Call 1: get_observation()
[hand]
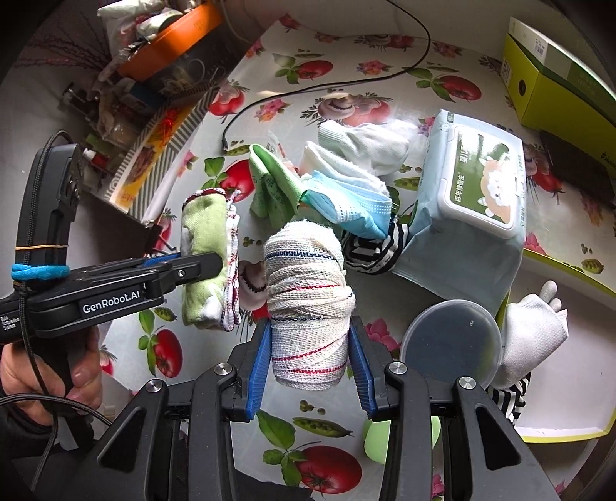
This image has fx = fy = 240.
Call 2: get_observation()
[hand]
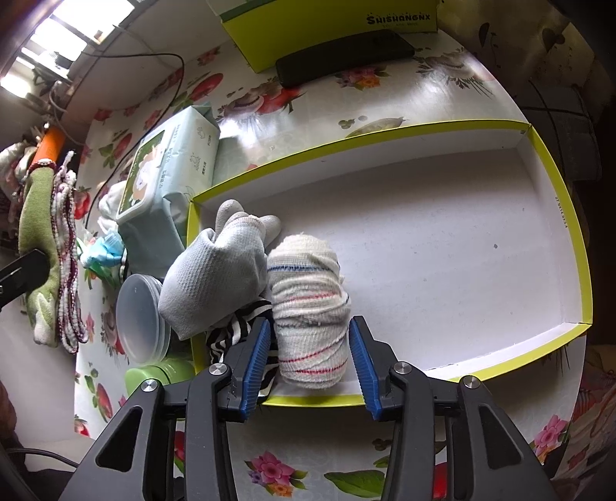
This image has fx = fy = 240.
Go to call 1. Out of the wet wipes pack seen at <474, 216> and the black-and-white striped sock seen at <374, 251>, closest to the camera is the wet wipes pack.
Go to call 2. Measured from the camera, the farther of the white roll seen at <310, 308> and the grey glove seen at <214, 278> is the grey glove.
